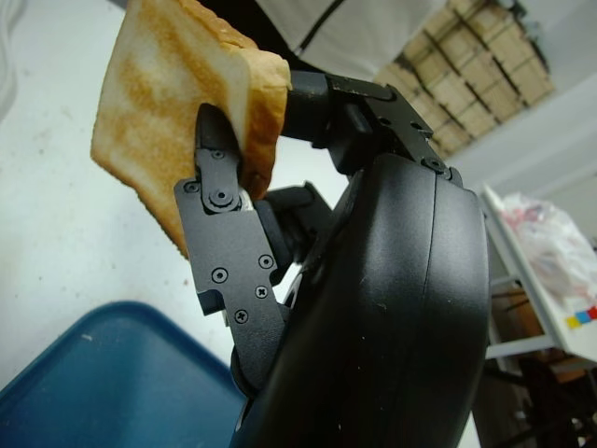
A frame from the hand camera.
In this image, the depth of the spot at (24, 84) is roughly twenty-three centimetres.
From the lens, the spot at (573, 76) is about two hundred forty-three centimetres away.
The depth of the spot at (521, 98) is two hundred sixty centimetres.
